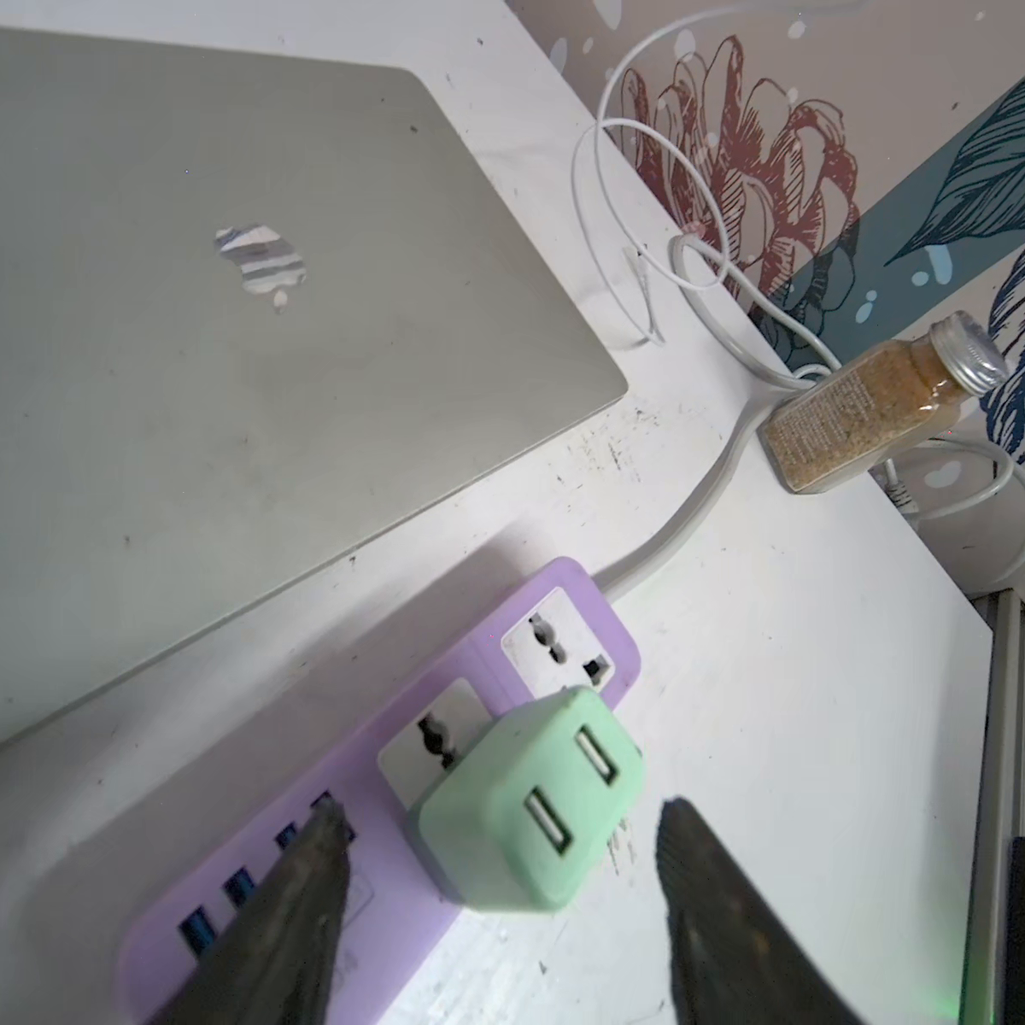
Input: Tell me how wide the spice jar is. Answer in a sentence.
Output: To grasp the spice jar, the gripper must open about 5.4 centimetres.
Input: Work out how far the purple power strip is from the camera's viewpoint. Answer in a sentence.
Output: The purple power strip has a depth from the camera of 13.3 centimetres.
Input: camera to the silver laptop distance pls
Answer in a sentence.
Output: From where the picture was taken, the silver laptop is about 17.8 centimetres away.
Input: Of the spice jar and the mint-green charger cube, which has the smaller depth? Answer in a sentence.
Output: Of the mint-green charger cube and the spice jar, the one nearer the lens is the mint-green charger cube.
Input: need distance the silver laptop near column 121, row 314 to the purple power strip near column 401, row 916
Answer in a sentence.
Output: The distance from the silver laptop near column 121, row 314 to the purple power strip near column 401, row 916 is 17.8 centimetres.
